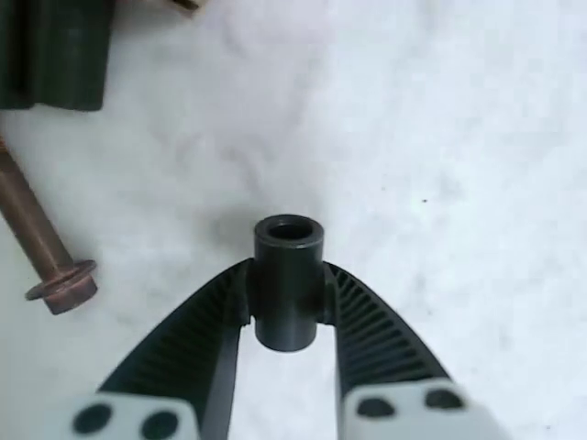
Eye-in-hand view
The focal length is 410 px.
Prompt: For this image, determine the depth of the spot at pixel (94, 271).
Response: 13.3 cm

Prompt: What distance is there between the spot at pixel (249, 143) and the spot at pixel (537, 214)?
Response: 9.1 cm

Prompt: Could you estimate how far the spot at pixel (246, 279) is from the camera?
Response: 11.6 cm

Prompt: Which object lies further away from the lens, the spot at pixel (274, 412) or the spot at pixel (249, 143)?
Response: the spot at pixel (274, 412)

